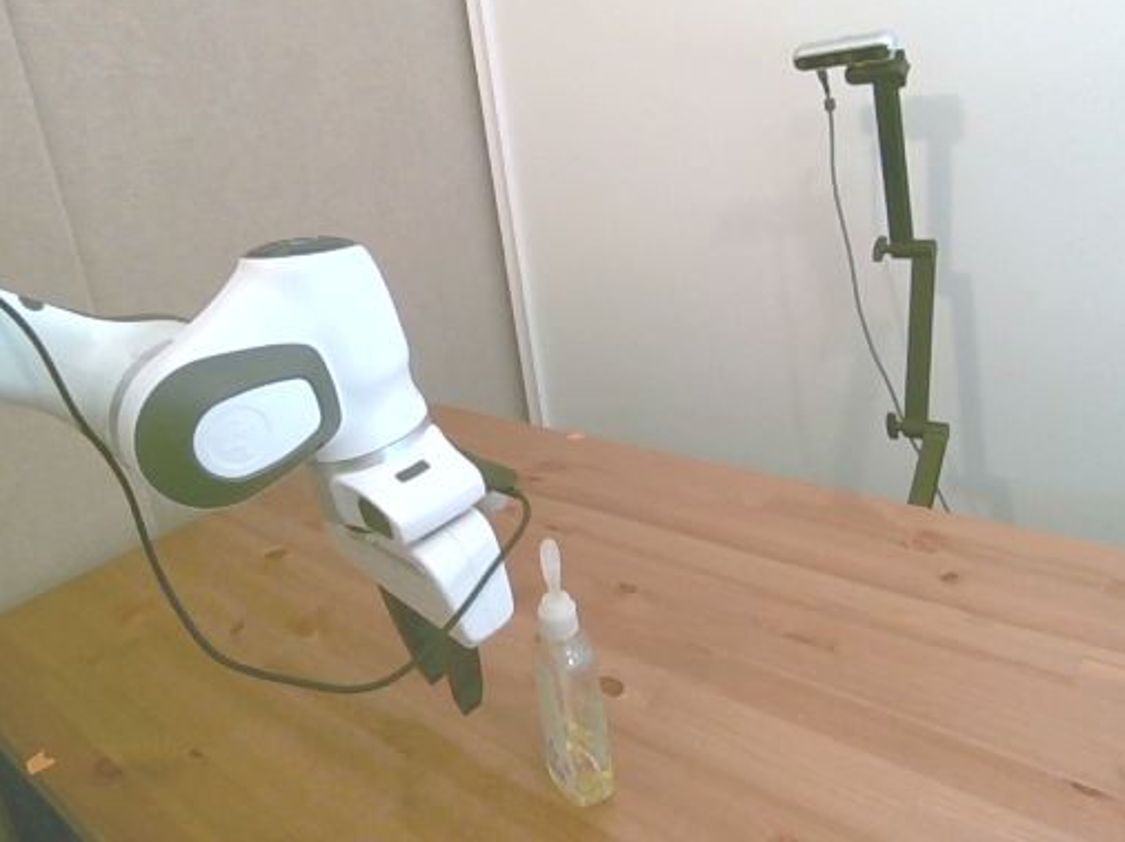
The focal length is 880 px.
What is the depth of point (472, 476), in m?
0.537
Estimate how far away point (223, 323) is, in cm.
49.0
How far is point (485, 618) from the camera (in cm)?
53.1
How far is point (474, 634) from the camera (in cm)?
52.7
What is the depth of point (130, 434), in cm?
46.8
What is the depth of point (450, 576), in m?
0.518
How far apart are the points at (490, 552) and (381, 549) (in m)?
0.100
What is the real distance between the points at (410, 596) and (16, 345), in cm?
28.2
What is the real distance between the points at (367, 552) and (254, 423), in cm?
18.3
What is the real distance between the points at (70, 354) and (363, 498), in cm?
19.6
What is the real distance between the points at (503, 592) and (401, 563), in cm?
7.7
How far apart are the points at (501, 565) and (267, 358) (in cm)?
18.7
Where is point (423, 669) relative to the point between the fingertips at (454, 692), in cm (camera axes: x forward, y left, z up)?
0.8, 2.4, 1.3
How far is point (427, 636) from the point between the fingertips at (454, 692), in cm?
4.4
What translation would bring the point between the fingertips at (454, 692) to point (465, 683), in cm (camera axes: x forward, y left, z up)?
-3.8, -1.2, 2.3
